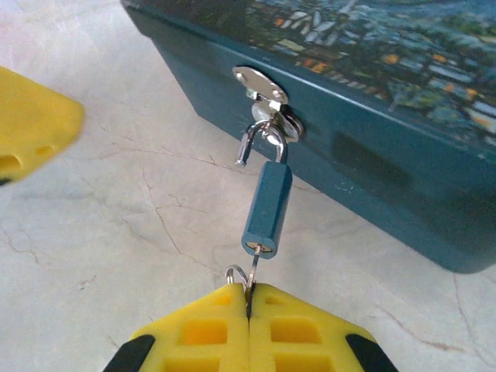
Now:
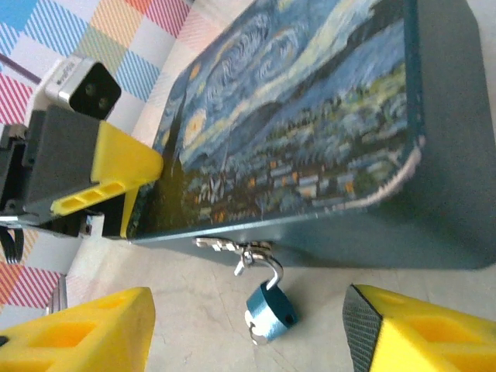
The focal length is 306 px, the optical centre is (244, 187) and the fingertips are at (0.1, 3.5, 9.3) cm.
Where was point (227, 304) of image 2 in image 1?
[169, 220]
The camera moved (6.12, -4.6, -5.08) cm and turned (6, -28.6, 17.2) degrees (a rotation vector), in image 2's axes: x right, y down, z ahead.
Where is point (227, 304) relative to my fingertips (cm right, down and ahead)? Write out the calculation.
In image 1: (169, 220)
Lens distortion: small
With the camera's turn undone = (169, 220) rotated by (-6, 28.6, -17.2) degrees = (342, 252)
Disparity in x = 342 - 227 = 115 px
Pixels from centre = 342 - 244 = 98 px
Depth = (focal length * move right - pixels from centre * move ahead) / disparity = (306 * 6.12 - 98 * (-5.08)) / 115 = (1872.72 - (-497.84)) / 115 = 2370.56 / 115 = 20.6 cm
Right of the camera = (x - centre x) * depth / focal length = (227 - 244) * 20.6 / 306 = -1.1 cm
Down from the camera = (y - centre y) * depth / focal length = (304 - 187) * 20.6 / 306 = 7.9 cm
Offset = (right, down, depth) - fingertips = (-1.1, 7.9, 20.6) - (0.1, 3.5, 9.3) = (-1.2, 4.4, 11.3) cm
Between the fingers? no
